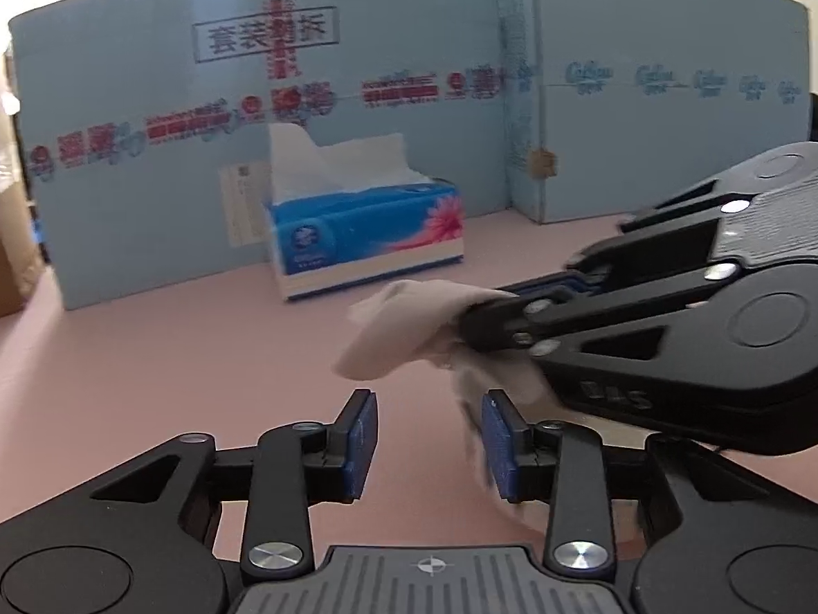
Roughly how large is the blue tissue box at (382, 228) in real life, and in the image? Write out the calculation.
Actual span ≈ 15.9 cm
Opposite edges: (271, 254), (462, 210)
Span in pixels = √((462 − 271)² + (254 − 210)²) = 196 px
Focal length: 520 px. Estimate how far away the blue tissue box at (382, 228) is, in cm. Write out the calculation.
Distance from the camera = focal length × actual span / span in pixels = 520 × 15.9 / 196 = 42.2 cm
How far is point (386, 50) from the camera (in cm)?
45.9
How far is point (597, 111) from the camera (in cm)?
49.0
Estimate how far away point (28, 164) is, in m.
0.346
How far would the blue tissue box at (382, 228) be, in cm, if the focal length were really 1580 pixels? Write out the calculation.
Distance from the camera = focal length × actual span / span in pixels = 1580 × 15.9 / 196 = 128.2 cm
